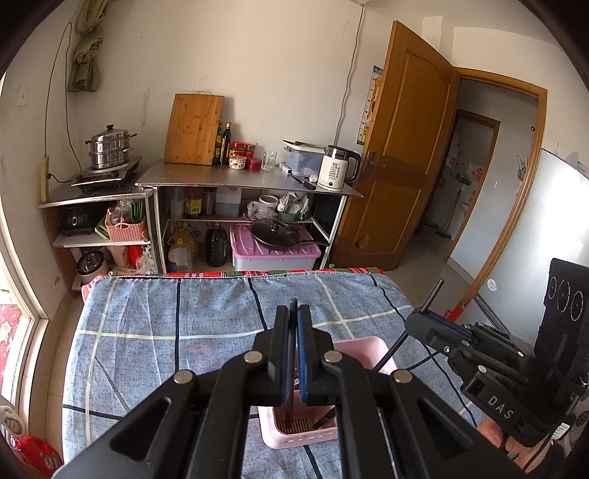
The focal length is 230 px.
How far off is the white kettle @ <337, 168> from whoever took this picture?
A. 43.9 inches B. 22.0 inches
A.
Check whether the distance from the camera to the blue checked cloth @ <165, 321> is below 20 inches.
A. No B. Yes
B.
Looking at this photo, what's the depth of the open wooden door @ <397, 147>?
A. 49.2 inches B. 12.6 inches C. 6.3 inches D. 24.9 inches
A.
